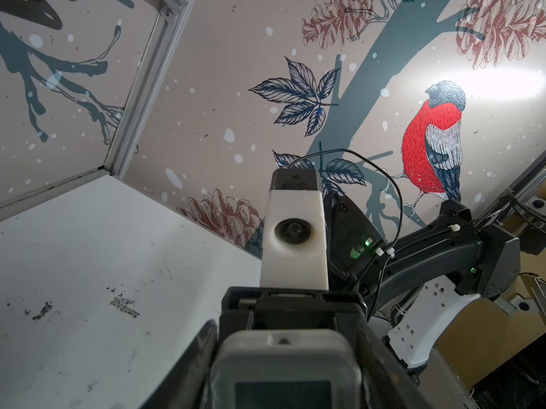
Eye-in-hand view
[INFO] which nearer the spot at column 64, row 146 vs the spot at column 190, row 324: The spot at column 190, row 324
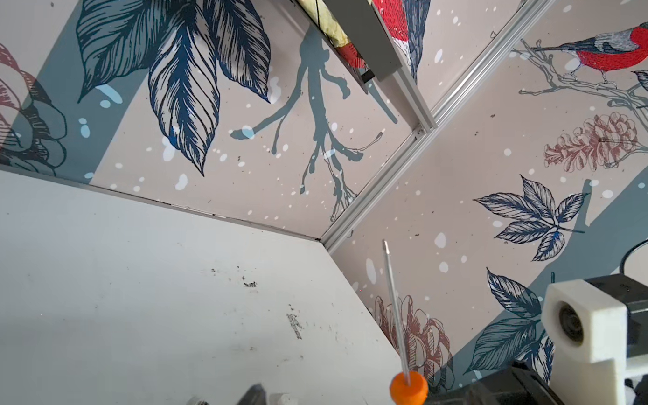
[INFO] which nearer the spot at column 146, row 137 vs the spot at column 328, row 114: The spot at column 146, row 137
